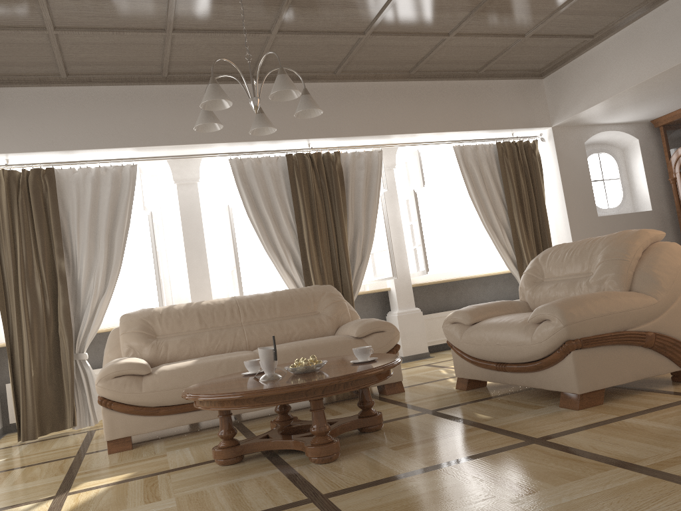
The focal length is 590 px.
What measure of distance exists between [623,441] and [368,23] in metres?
3.65

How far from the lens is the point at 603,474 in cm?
204

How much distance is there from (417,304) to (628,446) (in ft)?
14.7

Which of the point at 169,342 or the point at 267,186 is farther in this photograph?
the point at 267,186

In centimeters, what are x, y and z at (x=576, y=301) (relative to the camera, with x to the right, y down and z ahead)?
(125, 24, 313)

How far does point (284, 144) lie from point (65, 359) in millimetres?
2713

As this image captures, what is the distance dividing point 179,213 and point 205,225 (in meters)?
0.45

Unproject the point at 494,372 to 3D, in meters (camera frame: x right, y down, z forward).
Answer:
(0.96, 0.74, 3.70)

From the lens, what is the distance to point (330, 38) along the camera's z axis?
16.1ft

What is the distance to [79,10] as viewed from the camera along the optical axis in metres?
3.94

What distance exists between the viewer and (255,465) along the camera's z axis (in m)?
2.86

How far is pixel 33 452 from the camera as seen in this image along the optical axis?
4144 mm

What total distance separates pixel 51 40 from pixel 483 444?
13.0 feet

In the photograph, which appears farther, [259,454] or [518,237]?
[518,237]

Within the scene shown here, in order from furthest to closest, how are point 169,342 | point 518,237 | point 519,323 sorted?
point 518,237
point 169,342
point 519,323

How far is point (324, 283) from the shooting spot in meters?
5.55

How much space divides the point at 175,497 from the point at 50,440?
2.54 meters

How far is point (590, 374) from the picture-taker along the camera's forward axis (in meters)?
3.03

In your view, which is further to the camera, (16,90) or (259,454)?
(16,90)

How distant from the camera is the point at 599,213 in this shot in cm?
695

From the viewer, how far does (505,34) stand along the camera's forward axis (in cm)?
536

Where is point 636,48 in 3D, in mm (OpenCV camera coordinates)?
(2716, -1893, 5407)

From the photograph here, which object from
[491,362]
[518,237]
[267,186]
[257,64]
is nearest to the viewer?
[491,362]
